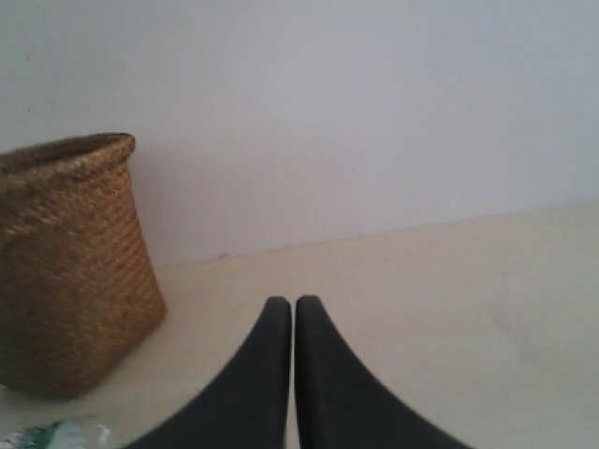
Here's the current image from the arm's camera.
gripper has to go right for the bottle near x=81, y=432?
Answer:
No
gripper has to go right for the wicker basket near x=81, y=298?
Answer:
No
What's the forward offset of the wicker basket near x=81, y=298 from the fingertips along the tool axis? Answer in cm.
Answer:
32.0 cm
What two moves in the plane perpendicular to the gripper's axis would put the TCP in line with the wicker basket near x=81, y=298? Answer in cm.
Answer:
Left by 21.9 cm, down by 18.8 cm
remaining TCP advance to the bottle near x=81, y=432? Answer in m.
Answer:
0.245 m
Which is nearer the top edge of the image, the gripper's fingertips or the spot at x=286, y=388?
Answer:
The gripper's fingertips
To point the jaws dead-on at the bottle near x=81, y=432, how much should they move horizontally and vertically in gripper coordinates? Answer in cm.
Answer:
Left by 20.4 cm, down by 29.1 cm
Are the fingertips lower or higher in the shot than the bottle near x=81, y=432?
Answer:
Higher
